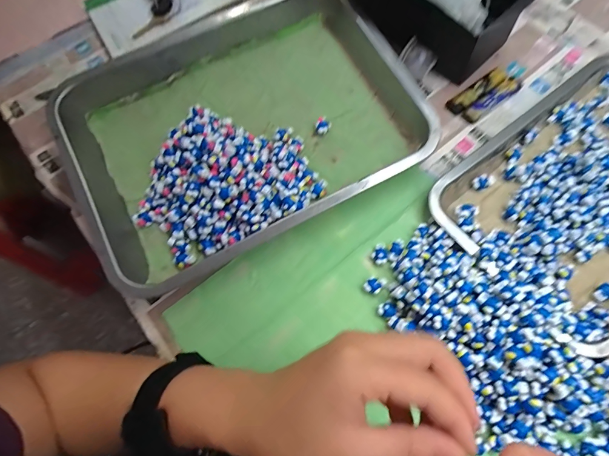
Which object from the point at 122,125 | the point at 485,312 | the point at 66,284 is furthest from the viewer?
the point at 66,284

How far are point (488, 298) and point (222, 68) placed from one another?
0.386m

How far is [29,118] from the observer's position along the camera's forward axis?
0.470 m

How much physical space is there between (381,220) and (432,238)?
0.054 metres

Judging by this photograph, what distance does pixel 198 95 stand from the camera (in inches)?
16.74

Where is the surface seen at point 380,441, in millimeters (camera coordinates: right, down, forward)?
(39, 107, 163)

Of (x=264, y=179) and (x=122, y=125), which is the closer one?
(x=264, y=179)

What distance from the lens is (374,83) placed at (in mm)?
407

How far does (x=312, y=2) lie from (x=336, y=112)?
13.6cm

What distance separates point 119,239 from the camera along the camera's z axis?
38.7 cm

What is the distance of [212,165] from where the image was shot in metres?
0.347

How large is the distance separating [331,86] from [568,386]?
14.97 inches

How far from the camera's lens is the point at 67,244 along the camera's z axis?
1380 millimetres

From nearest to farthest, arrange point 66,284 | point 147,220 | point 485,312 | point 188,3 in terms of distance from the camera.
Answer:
point 485,312
point 147,220
point 188,3
point 66,284

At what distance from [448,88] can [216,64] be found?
280 mm

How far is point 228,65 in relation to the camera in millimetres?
427

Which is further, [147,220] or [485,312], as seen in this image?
[147,220]

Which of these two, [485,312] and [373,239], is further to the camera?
[373,239]

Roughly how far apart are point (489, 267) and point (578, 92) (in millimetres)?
251

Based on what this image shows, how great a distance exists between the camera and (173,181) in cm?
35.9

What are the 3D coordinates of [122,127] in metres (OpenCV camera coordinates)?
(-0.211, -0.118, 0.434)

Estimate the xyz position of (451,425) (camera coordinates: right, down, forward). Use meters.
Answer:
(0.073, 0.098, 0.159)

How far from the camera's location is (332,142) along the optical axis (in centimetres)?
39.0
